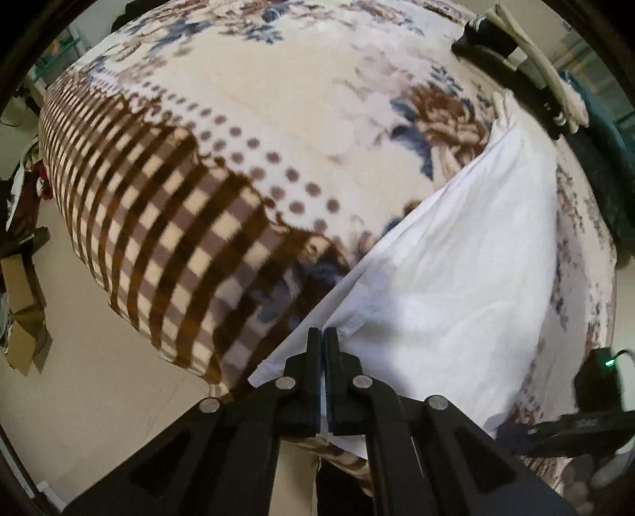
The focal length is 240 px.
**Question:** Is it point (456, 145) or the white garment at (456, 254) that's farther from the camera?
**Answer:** point (456, 145)

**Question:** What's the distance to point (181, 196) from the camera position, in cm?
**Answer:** 15

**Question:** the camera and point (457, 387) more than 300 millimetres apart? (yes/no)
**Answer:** no

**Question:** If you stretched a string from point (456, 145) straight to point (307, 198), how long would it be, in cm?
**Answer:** 20

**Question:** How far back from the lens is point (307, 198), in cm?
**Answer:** 17

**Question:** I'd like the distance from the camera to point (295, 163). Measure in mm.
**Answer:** 175

